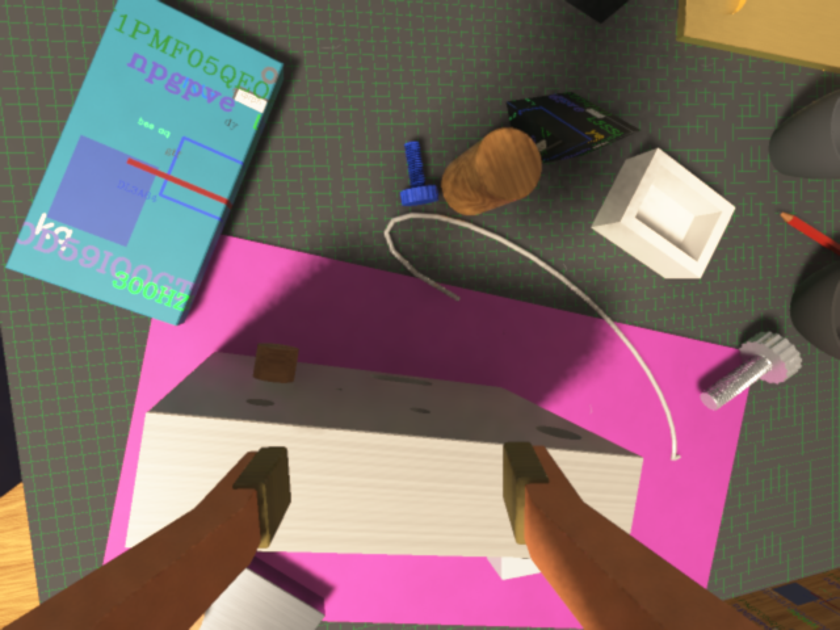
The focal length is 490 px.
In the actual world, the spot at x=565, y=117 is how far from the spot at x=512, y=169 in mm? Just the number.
74
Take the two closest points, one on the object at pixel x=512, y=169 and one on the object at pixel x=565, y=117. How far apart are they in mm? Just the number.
19
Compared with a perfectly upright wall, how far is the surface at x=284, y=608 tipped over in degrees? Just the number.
90
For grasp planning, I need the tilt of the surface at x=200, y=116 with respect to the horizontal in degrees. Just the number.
0
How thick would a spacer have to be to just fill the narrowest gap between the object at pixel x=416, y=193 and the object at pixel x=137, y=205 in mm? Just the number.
82
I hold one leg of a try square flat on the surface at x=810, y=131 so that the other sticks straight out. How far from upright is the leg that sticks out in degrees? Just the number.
83
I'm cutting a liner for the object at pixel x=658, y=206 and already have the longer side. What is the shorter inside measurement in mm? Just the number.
42
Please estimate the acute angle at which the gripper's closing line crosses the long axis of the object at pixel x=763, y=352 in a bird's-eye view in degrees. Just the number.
28
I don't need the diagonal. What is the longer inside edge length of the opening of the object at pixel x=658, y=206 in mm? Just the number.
61
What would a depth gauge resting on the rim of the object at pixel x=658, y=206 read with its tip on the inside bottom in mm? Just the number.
25
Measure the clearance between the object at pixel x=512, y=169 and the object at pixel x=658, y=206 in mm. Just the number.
79
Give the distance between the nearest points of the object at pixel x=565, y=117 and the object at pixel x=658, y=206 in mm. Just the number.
32
